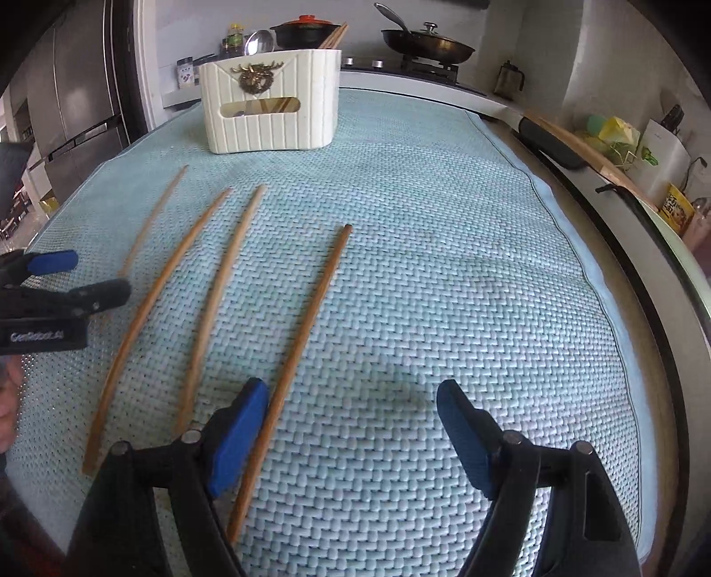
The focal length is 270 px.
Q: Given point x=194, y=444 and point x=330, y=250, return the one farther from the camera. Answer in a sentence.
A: The farther one is point x=330, y=250.
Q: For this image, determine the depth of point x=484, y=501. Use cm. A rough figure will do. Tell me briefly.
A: 9 cm or so.
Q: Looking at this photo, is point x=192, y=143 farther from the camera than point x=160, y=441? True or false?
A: True.
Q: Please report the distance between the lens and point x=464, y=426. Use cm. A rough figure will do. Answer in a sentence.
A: Point x=464, y=426 sits about 8 cm away.
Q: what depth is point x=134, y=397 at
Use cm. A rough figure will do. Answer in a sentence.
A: I'd say 11 cm.
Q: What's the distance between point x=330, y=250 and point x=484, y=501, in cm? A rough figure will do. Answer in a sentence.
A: That's roughly 17 cm.
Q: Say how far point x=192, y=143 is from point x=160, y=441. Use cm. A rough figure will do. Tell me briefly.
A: Around 41 cm, point to point.
